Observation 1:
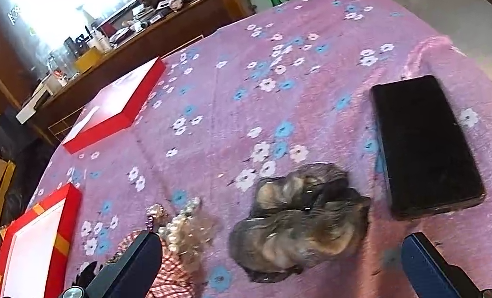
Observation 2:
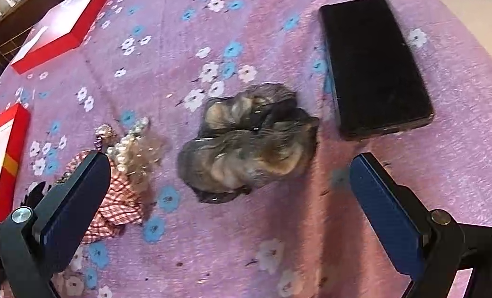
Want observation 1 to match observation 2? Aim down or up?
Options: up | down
down
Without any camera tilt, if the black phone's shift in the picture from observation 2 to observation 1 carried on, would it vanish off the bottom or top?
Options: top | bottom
bottom
